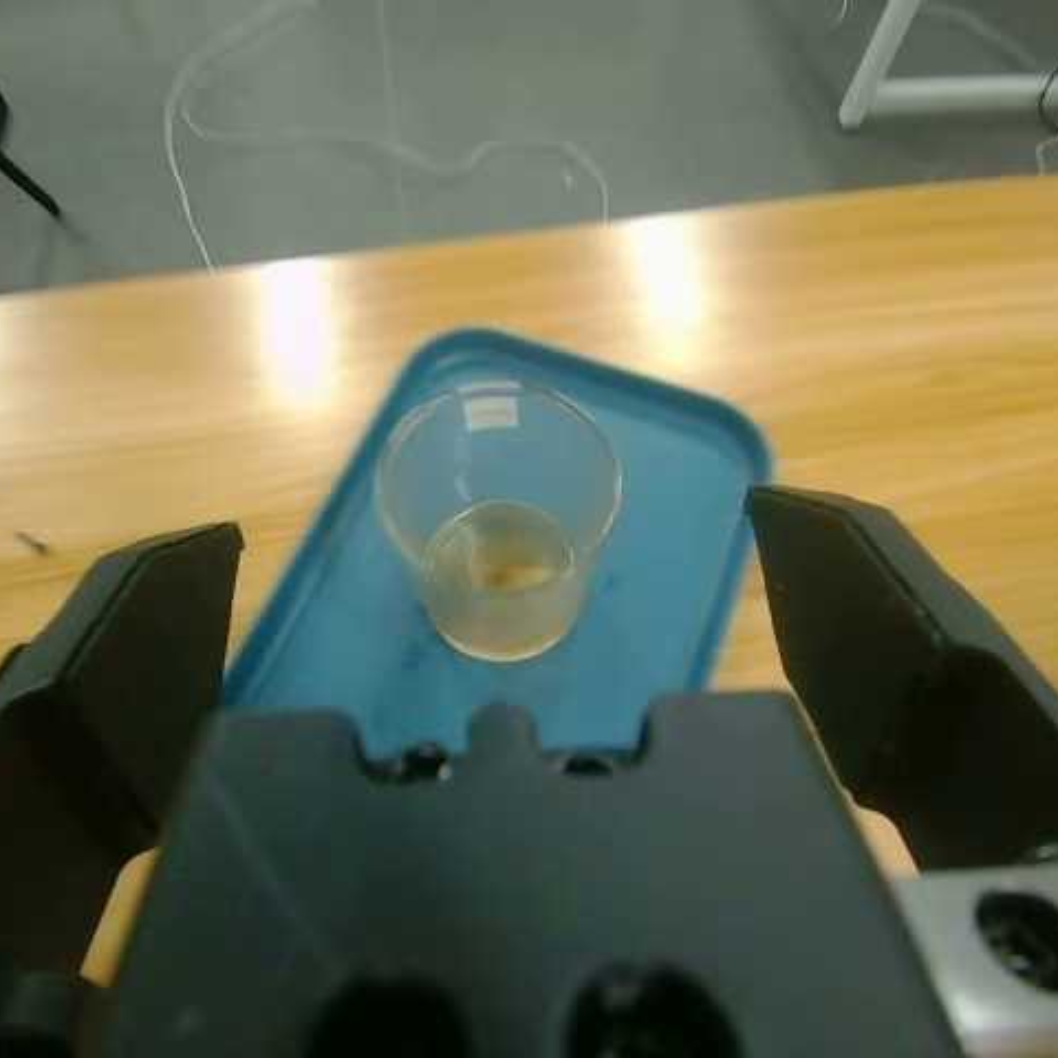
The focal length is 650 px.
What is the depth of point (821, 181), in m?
1.387
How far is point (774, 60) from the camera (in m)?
1.568
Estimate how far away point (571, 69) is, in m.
1.581
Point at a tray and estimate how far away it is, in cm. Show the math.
Pixel: (342, 640)
Opposite edges: (325, 506), (720, 637)
Size in the image = √((720 - 325)² + (637 - 506)²) = 416 px
Actual size ≈ 17.1 cm
Distance = focal length · actual size / size in the image = 650 · 17.1 / 416 = 26.7 cm
